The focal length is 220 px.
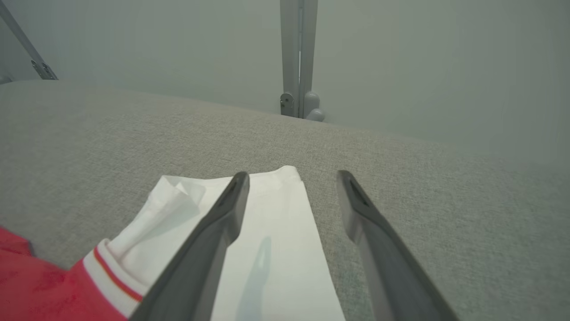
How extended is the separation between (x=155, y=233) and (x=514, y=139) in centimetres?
59.4

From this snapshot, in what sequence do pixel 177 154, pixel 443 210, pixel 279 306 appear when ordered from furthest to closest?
pixel 177 154 > pixel 443 210 > pixel 279 306

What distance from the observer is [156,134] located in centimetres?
22.6

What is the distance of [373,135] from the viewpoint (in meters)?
0.239

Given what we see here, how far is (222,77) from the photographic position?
51.8 cm

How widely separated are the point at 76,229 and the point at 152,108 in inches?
6.53

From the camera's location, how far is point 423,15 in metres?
0.328

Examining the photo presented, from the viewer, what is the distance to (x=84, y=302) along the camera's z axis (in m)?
0.109

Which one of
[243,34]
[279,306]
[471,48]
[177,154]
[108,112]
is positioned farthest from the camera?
[243,34]

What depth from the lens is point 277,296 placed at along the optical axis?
0.121 meters

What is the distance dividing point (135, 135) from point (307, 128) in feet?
0.593

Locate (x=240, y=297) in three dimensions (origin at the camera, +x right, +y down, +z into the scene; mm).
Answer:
(-24, 77, 121)

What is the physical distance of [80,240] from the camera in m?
0.145

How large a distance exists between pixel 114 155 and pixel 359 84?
16.57 inches

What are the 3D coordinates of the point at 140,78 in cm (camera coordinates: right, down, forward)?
(-39.5, -22.5, 59.4)

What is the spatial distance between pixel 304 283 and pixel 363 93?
419mm

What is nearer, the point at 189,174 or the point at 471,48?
the point at 189,174

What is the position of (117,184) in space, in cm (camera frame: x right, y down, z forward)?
(-13.8, 2.0, 17.8)

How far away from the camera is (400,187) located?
175 mm

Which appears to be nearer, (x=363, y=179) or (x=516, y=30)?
(x=363, y=179)

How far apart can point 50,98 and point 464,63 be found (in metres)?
0.631

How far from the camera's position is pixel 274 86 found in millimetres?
497

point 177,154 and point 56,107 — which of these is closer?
point 177,154
